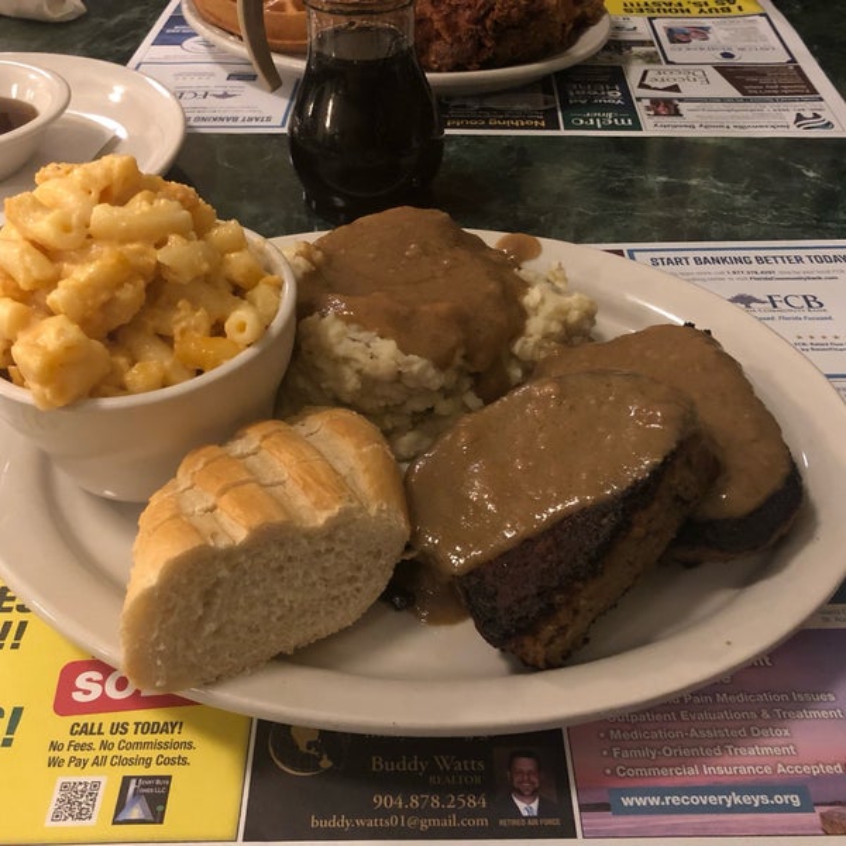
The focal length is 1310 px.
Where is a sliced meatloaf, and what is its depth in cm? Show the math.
Position in the image: (559, 504)
Opposite edges: (460, 585), (685, 396)
Apparent span = sqrt((685 - 460)^2 + (585 - 396)^2) = 294 px
Actual span ≈ 9.0 cm
Depth = focal length * actual span / apparent span = 1310 * 9.0 / 294 = 40.1 cm
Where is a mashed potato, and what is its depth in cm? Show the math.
Position in the image: (416, 377)
Opposite edges: (284, 385), (591, 329)
Apparent span = sqrt((591 - 284)^2 + (385 - 329)^2) = 312 px
Actual span ≈ 11.2 cm
Depth = focal length * actual span / apparent span = 1310 * 11.2 / 312 = 47.0 cm
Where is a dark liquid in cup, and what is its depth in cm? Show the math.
Position in the image: (364, 124)
Opposite edges: (363, 213), (364, 24)
Apparent span = sqrt((364 - 363)^2 + (213 - 24)^2) = 189 px
Actual span ≈ 8.4 cm
Depth = focal length * actual span / apparent span = 1310 * 8.4 / 189 = 58.2 cm
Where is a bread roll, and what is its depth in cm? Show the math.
Position in the image: (262, 547)
Opposite edges: (124, 663), (387, 446)
Apparent span = sqrt((387 - 124)^2 + (663 - 446)^2) = 341 px
Actual span ≈ 10.2 cm
Depth = focal length * actual span / apparent span = 1310 * 10.2 / 341 = 39.2 cm
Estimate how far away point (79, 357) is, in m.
0.395
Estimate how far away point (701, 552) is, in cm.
41.8
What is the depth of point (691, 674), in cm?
37.5
